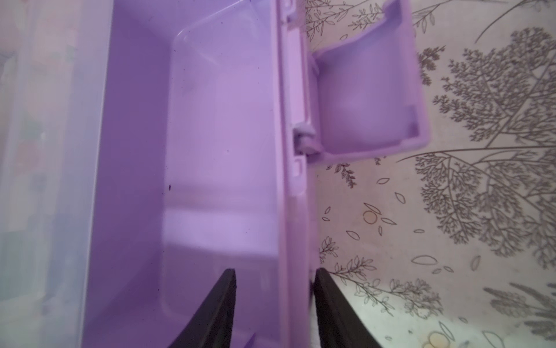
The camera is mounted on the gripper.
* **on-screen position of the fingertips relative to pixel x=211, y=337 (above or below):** above
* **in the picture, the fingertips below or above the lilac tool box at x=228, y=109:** below
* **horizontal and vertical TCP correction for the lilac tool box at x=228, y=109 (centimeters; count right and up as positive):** -3.4, 5.9
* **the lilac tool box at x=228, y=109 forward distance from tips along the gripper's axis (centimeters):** 9.2
